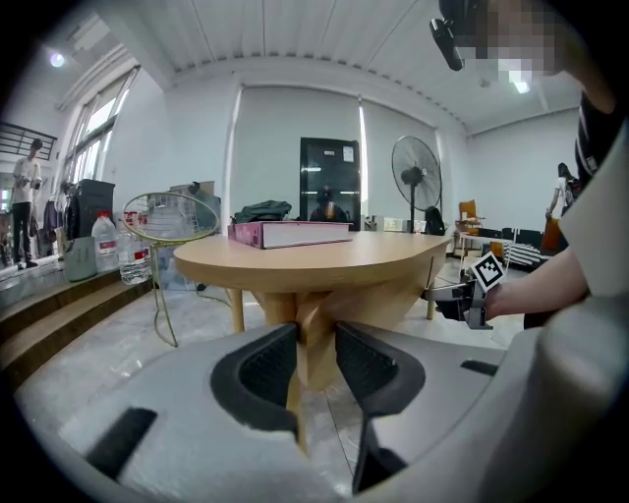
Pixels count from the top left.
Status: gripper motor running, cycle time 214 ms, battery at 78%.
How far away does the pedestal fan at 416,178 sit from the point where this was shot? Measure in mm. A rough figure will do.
roughly 1248 mm
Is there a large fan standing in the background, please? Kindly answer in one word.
Yes
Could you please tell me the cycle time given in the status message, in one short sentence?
The cycle time is 214 ms.
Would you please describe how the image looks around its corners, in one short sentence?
The corners are dark, with a black border typical of a fisheye lens.
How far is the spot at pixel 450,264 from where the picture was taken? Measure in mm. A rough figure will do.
roughly 1704 mm
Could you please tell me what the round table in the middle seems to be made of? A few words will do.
Light-coloured wood
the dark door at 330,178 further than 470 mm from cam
yes
